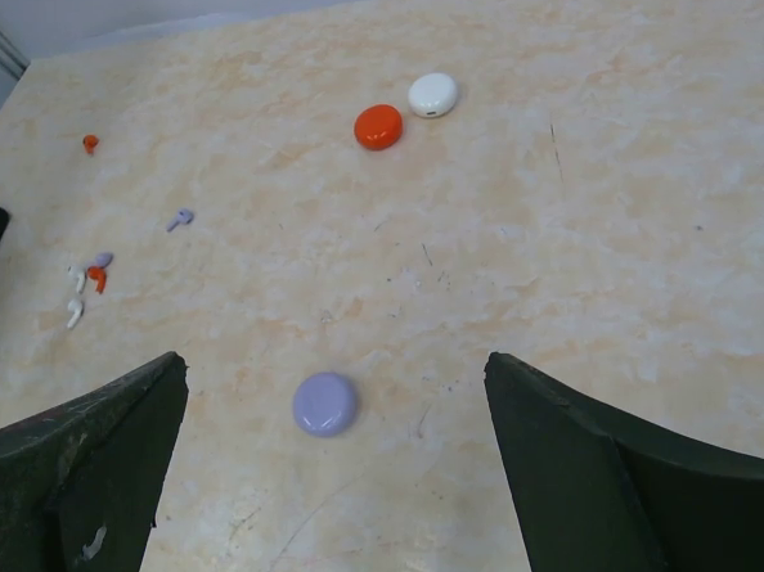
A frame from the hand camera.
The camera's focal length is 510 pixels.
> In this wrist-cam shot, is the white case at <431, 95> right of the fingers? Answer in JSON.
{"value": true}
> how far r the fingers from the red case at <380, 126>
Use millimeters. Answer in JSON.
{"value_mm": 389}
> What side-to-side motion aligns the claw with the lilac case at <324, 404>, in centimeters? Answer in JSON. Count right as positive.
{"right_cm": -1.7}
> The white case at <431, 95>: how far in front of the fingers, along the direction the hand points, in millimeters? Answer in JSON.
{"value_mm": 383}
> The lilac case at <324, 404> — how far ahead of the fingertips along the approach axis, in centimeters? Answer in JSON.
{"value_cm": 9.8}
